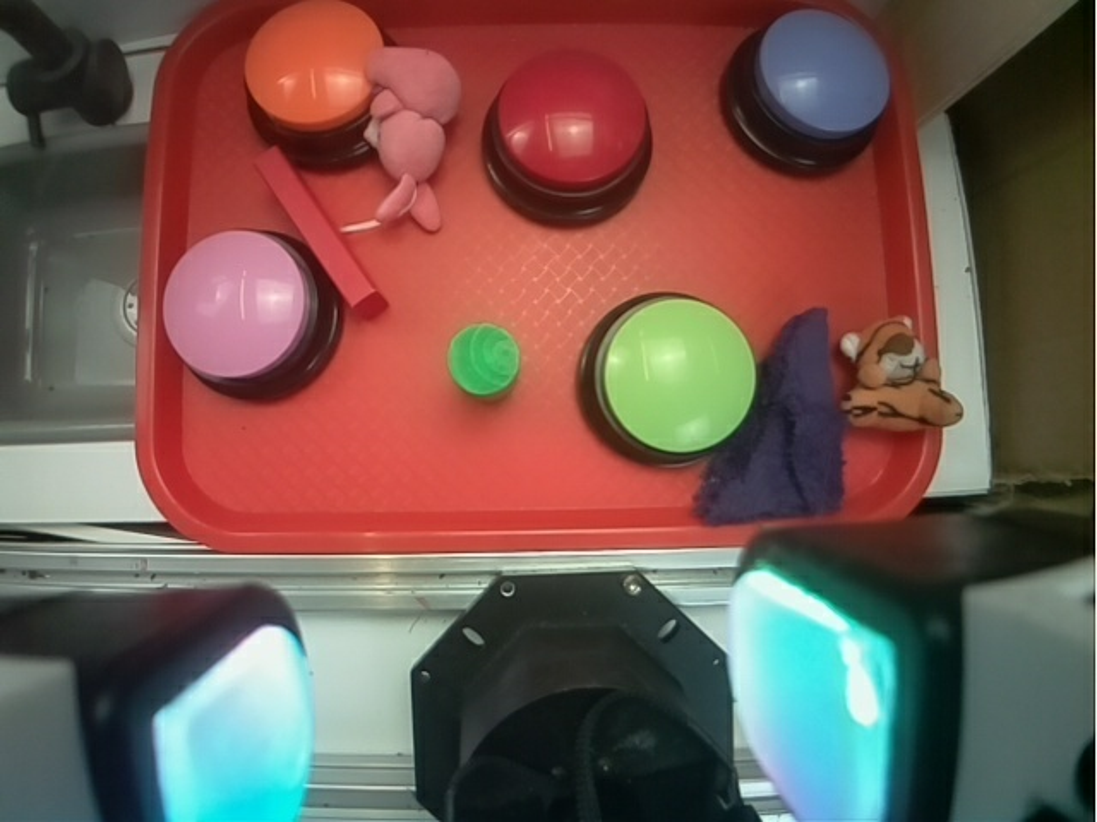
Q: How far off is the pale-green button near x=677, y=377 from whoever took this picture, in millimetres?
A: Approximately 256 mm.
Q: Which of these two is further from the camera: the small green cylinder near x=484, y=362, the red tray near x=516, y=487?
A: The red tray.
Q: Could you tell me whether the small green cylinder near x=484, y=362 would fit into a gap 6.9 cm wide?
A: Yep.
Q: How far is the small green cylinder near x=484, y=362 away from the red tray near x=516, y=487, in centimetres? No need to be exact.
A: Approximately 8 cm.
